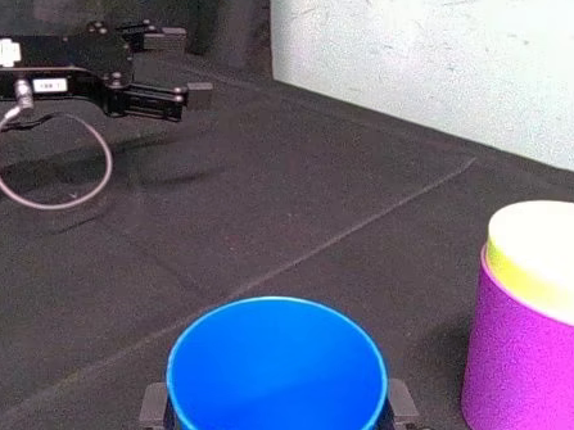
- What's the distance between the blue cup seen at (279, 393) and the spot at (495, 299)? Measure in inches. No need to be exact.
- 3 in
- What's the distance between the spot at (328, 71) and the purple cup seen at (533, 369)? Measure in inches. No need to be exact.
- 35 in
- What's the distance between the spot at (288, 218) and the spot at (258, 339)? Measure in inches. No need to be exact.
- 8 in
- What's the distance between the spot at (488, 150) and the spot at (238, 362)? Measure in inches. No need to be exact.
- 16 in
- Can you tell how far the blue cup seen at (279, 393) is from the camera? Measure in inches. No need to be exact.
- The camera is 7 in from the blue cup seen at (279, 393).
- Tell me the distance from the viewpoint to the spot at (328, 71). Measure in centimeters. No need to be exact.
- The spot at (328, 71) sits about 99 cm away.
